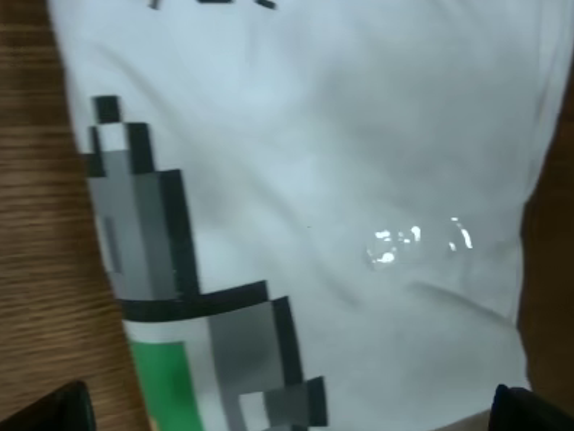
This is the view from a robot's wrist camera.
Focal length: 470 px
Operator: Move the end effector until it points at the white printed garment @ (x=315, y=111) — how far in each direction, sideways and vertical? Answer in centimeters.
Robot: right by 0.3, up by 4.7
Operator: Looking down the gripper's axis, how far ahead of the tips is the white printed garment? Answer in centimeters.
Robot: 6.6
